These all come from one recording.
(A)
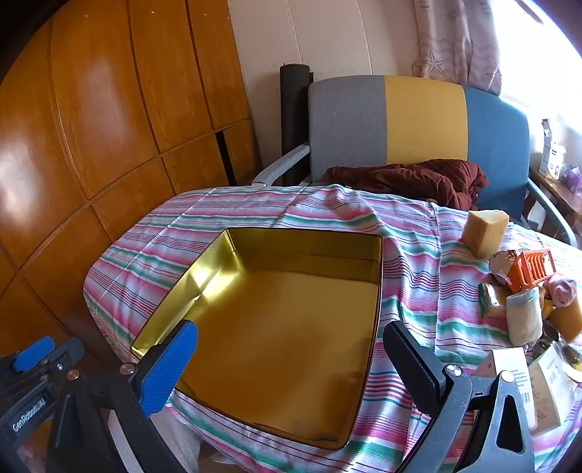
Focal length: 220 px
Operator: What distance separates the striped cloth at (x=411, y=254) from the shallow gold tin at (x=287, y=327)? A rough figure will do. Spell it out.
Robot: Twenty-two centimetres
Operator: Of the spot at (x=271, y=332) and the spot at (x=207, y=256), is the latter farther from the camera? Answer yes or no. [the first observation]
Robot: Yes
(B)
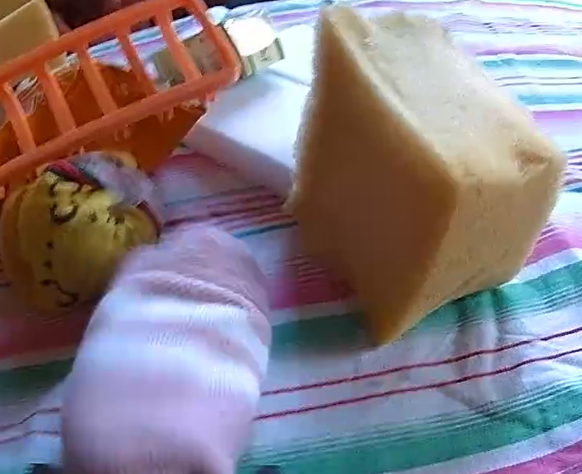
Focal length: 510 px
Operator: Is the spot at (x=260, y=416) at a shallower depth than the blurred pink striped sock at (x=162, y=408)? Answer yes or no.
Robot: No
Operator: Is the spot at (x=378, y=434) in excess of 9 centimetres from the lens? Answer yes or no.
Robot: Yes
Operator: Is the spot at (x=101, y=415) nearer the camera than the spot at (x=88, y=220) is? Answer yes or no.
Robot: Yes
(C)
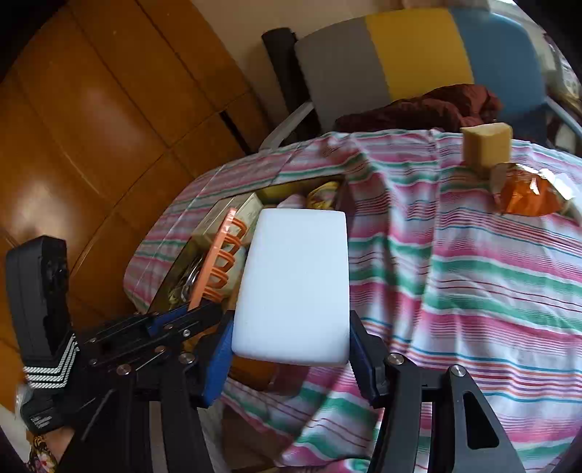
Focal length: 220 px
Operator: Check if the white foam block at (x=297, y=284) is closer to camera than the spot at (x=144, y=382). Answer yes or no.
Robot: No
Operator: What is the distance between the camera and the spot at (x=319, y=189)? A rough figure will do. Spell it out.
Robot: Twenty-eight centimetres
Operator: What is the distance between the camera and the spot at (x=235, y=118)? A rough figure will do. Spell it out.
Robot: One hundred twelve centimetres
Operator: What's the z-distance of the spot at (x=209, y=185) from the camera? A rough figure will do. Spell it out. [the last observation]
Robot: Sixty-seven centimetres
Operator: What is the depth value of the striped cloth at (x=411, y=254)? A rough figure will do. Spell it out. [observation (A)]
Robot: Thirty-two centimetres
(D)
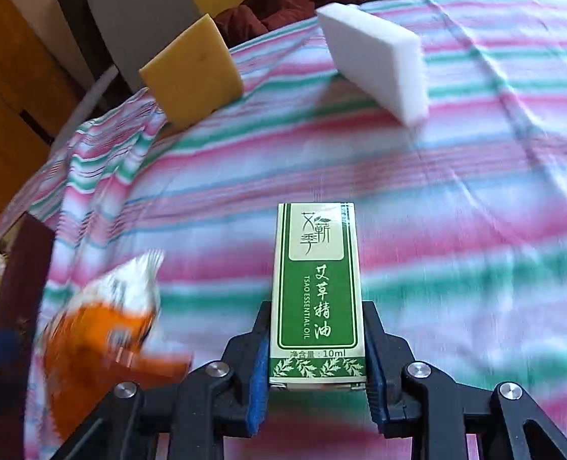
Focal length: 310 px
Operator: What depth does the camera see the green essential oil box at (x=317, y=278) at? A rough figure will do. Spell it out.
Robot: Eleven centimetres
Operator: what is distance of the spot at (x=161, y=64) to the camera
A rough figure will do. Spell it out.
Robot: Twenty-one centimetres
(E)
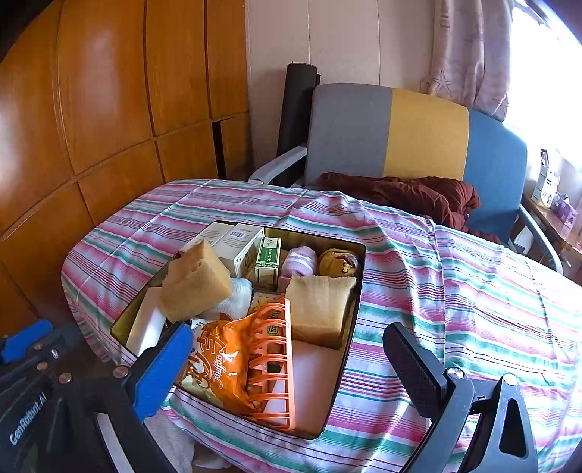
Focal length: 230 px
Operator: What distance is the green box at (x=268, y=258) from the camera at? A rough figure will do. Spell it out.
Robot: Thirty-two centimetres
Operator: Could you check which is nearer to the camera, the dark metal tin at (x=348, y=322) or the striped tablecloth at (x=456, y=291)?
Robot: The dark metal tin
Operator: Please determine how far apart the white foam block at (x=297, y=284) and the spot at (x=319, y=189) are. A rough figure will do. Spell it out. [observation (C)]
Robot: Twenty centimetres
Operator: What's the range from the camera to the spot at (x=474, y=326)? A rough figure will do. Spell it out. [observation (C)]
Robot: Fifteen centimetres
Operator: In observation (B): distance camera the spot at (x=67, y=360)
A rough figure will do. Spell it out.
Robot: Fifteen centimetres
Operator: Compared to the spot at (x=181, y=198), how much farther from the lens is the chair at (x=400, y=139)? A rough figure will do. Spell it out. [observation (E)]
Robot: Twenty-five centimetres
